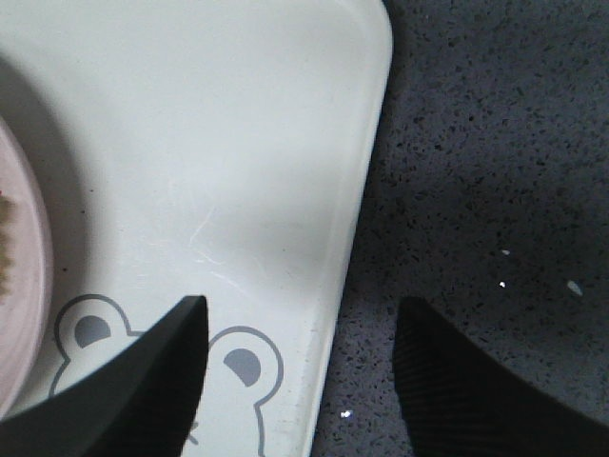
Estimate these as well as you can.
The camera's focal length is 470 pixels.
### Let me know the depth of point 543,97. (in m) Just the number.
0.185

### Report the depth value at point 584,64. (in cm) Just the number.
18.3

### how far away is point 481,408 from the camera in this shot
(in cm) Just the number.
7.1

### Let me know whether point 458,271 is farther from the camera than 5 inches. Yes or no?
Yes.

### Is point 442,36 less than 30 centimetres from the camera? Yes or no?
Yes.

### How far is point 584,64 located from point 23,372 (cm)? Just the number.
26.2

